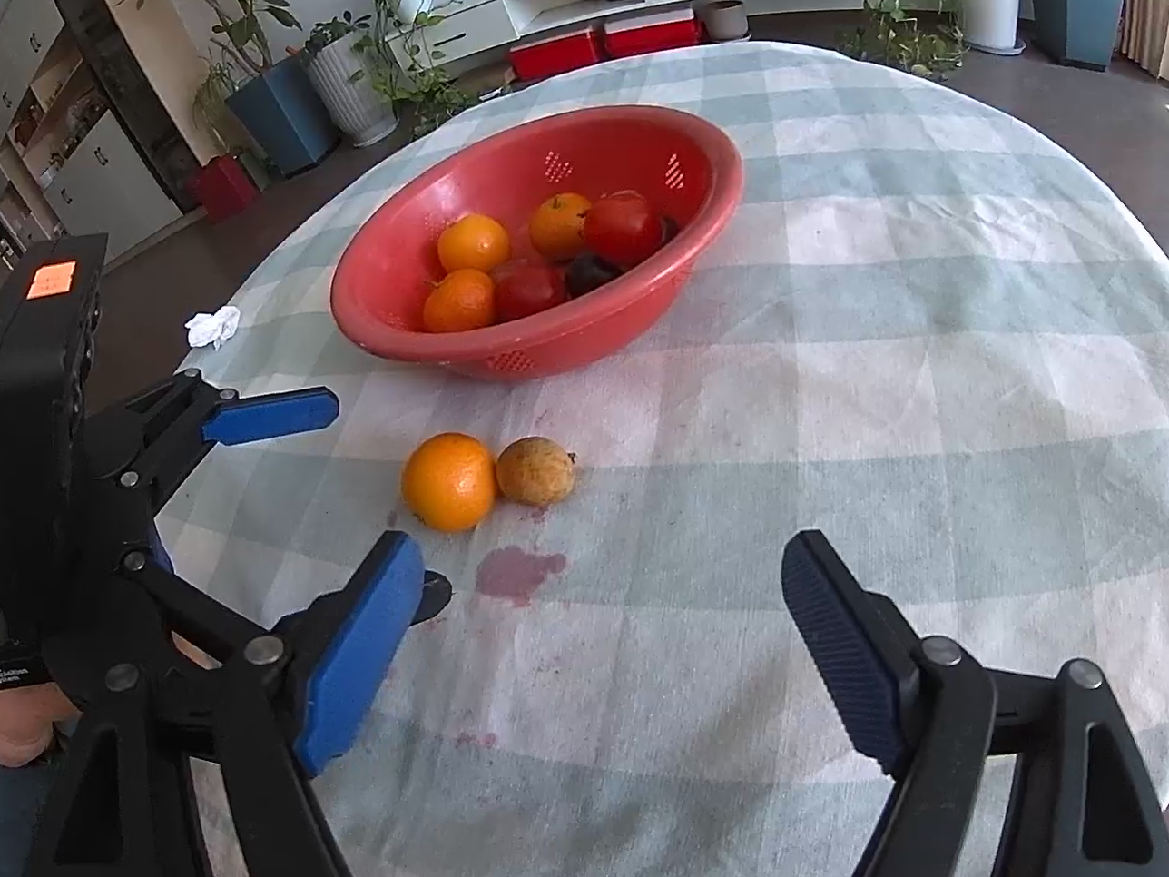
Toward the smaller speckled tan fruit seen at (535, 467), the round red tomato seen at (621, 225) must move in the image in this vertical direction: down.
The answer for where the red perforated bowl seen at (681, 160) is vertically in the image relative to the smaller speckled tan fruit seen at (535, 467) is up.
